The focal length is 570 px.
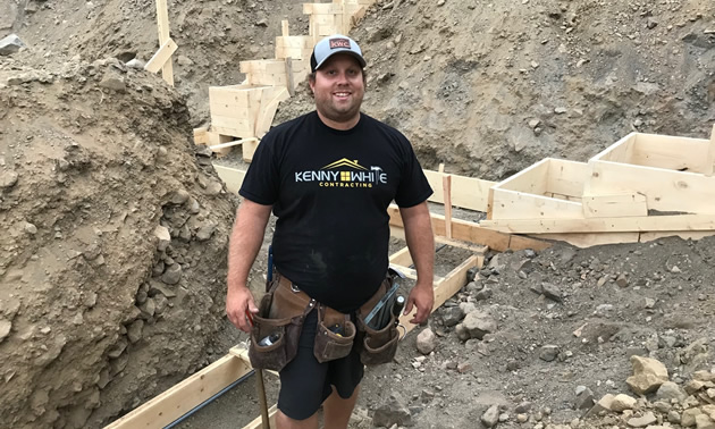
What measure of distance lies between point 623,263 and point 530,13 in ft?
17.1

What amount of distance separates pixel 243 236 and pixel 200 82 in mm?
10942

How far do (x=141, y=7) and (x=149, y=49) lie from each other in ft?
4.79

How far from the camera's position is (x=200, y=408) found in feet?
13.2

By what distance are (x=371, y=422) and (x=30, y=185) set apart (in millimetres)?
2706

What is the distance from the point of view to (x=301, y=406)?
2.70 metres

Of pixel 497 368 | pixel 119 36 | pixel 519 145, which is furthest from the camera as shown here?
pixel 119 36

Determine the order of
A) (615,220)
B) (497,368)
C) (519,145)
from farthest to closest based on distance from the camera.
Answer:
(519,145), (615,220), (497,368)

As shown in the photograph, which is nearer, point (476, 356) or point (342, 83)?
point (342, 83)

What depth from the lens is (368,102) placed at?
9.80 m

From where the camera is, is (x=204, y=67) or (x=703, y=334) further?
(x=204, y=67)

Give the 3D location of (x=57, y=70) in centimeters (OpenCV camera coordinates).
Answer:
(-234, -112, 444)

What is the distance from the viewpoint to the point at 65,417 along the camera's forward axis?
365cm

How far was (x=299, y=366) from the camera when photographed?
2707mm

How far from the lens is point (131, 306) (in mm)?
3908

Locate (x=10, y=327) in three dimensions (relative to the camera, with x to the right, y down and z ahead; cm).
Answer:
(-200, 65, 329)

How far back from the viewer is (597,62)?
811 centimetres

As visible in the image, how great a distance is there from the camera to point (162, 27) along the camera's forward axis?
8.77m

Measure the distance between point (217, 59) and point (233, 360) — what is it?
1020cm

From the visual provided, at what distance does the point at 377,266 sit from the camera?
2.70 m

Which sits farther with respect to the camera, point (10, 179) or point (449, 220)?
point (449, 220)

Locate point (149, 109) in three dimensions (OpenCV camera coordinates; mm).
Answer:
(-1699, -856, 4652)

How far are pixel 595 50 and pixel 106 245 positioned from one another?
23.6 ft
